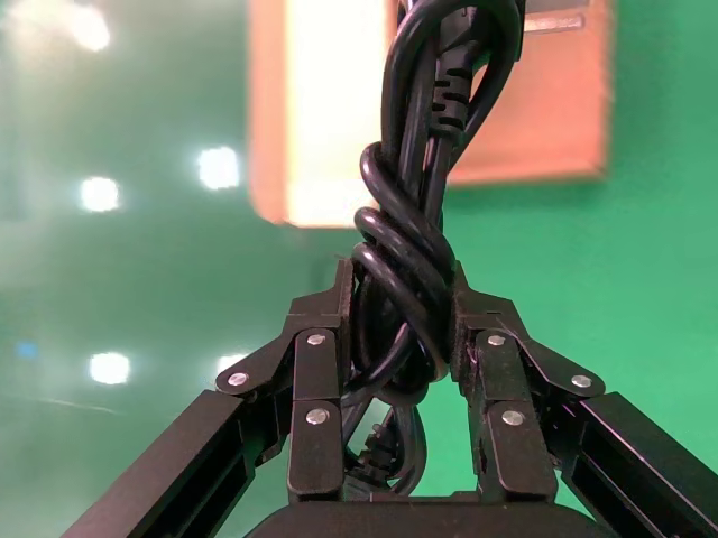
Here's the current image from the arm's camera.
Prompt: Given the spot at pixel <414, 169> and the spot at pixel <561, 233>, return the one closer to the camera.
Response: The spot at pixel <414, 169> is nearer.

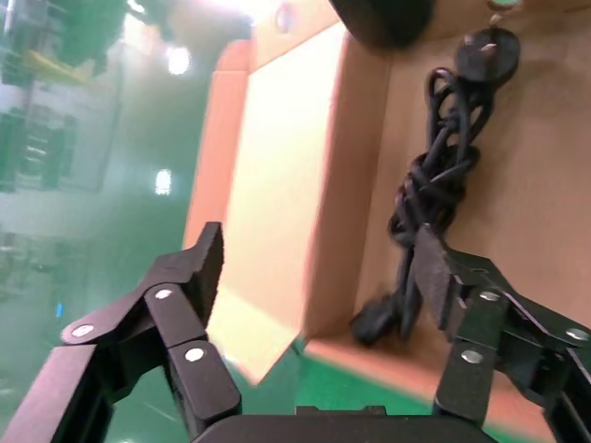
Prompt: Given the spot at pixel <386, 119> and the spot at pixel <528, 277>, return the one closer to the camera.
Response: The spot at pixel <528, 277> is nearer.

